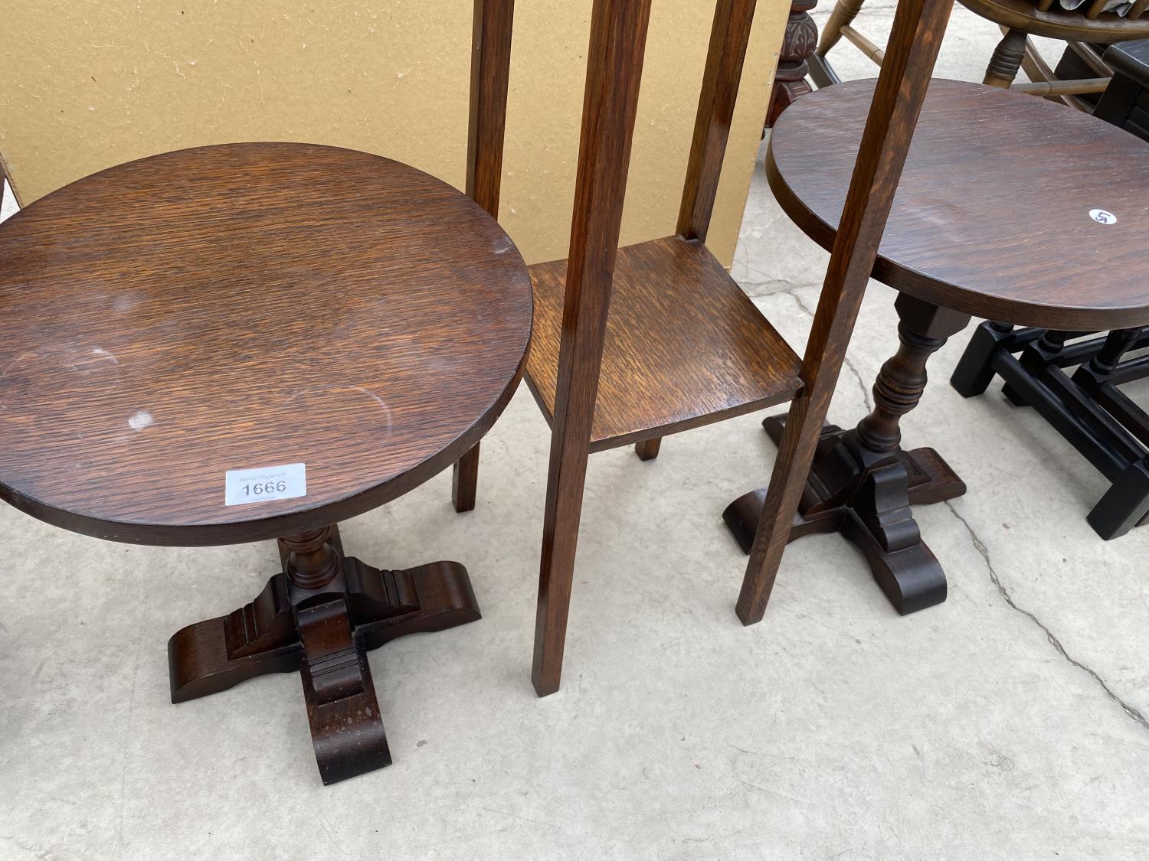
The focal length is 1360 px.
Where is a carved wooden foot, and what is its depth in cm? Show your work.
Position in the image: (324, 640)
Edges: (172, 688), (473, 594)
Size in pixels = √((473 - 172)² + (688 - 594)²) = 315 px
Real size ≈ 33.3 cm
Distance from the camera = focal length · real size / size in pixels = 1360 · 33.3 / 315 = 143.8 cm
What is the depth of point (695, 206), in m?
1.479
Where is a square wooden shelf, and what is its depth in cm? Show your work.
Position in the image: (666, 344)
Edges: (535, 331), (799, 360)
Size in pixels = √((799 - 535)² + (360 - 331)²) = 266 px
Real size ≈ 26.1 cm
Distance from the camera = focal length · real size / size in pixels = 1360 · 26.1 / 266 = 133.4 cm
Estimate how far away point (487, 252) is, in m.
1.256
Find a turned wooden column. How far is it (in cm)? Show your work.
Position in the image: (905, 370)
Edges: (870, 450), (934, 305)
Size in pixels = √((934 - 870)² + (450 - 305)²) = 158 px
Real size ≈ 18.0 cm
Distance from the camera = focal length · real size / size in pixels = 1360 · 18.0 / 158 = 154.9 cm
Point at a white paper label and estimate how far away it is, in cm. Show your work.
Position in the image: (264, 484)
Edges: (224, 489), (306, 477)
Size in pixels = √((306 - 224)² + (489 - 477)²) = 83 px
Real size ≈ 6.4 cm
Distance from the camera = focal length · real size / size in pixels = 1360 · 6.4 / 83 = 104.9 cm
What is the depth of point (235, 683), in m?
1.464
